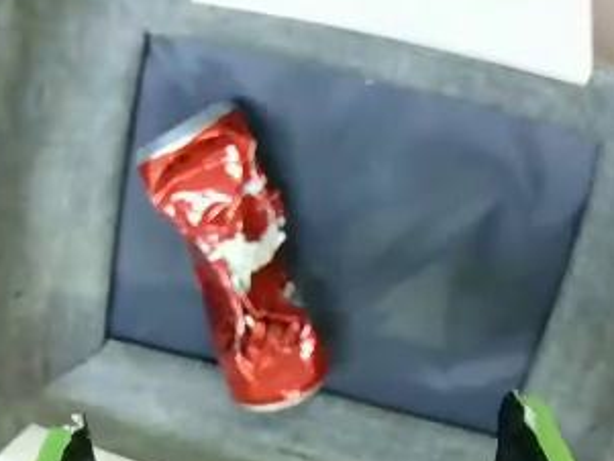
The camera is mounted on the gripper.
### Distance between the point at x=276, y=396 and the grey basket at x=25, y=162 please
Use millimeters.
The distance from the point at x=276, y=396 to the grey basket at x=25, y=162 is 155 millimeters.

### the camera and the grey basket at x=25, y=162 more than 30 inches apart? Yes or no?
no

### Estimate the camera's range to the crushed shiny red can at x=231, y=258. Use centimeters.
The estimated depth of the crushed shiny red can at x=231, y=258 from the camera is 30.6 centimeters.

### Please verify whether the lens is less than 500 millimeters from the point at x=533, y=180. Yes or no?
yes

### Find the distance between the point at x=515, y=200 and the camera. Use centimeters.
Measured from the camera, the point at x=515, y=200 is 33.0 centimeters away.

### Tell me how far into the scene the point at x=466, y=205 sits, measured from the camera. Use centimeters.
Relative to the camera, the point at x=466, y=205 sits at a depth of 33.4 centimeters.

